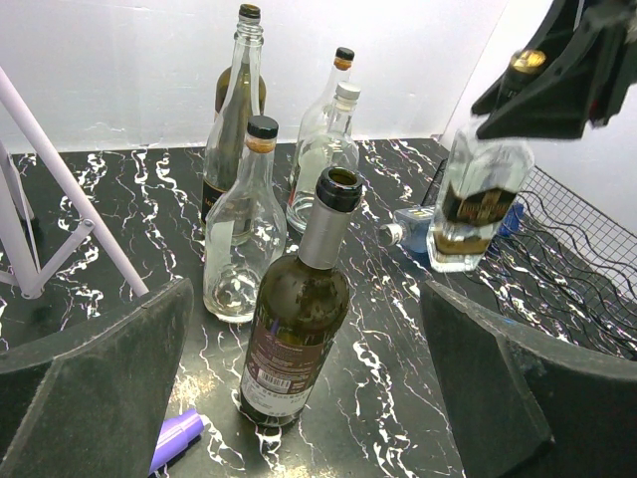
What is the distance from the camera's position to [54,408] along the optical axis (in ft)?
0.226

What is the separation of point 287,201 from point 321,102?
18.2cm

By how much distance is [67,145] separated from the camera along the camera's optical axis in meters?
0.677

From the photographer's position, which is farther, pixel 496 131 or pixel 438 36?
pixel 438 36

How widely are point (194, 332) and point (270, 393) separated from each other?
157 mm

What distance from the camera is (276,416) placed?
382 mm

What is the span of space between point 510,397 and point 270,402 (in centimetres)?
31.2

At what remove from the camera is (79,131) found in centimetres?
67.1

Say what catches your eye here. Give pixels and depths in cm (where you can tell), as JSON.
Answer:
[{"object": "clear square wine bottle", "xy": [476, 199]}, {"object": "purple marker", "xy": [177, 438], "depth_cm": 35.7}]

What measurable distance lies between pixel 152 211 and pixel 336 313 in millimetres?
421

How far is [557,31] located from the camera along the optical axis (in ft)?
1.005

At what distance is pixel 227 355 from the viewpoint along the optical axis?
45.8cm

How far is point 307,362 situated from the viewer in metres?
0.321

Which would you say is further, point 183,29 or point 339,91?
point 183,29

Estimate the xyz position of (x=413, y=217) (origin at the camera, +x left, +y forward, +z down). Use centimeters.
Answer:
(-16.2, 61.9, -3.9)

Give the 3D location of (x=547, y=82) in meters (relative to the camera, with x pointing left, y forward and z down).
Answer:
(-0.182, 0.296, -0.123)

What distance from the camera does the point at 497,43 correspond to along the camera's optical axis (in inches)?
36.18

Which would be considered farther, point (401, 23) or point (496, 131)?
point (401, 23)
